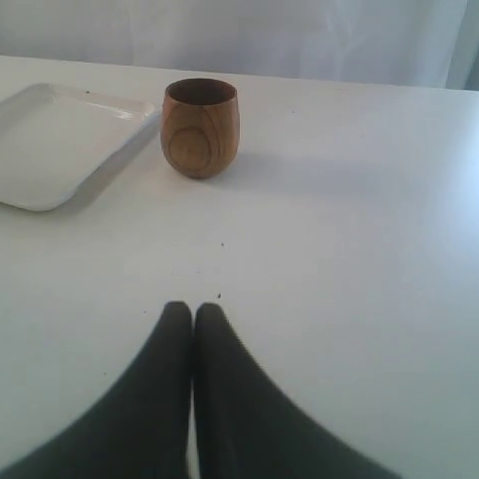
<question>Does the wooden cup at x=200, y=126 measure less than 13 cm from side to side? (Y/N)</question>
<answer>Y</answer>
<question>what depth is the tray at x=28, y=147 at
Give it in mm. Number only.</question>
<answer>531</answer>
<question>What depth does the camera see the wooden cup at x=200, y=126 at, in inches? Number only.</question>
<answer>17.5</answer>
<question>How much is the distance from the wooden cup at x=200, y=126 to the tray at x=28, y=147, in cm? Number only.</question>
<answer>20.0</answer>
